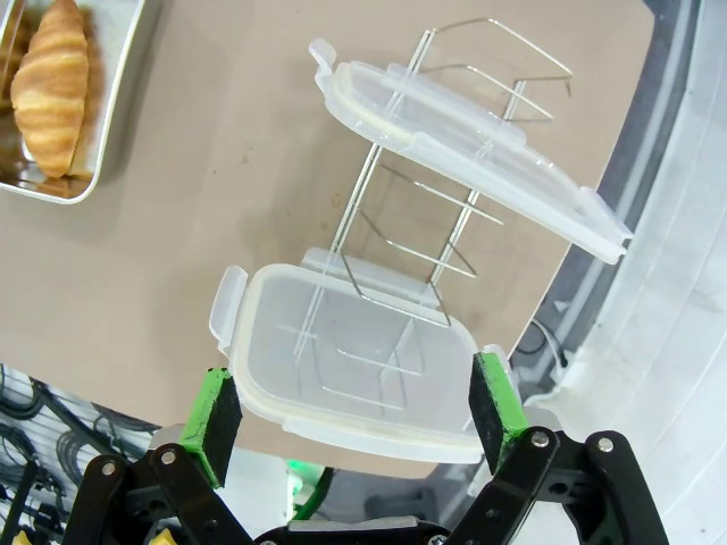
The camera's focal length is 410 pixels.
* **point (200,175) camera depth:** 301 mm
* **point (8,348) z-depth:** 334 mm
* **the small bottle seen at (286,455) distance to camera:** Not visible
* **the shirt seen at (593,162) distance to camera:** Can't see any shirt
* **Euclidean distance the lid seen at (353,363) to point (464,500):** 1993 mm
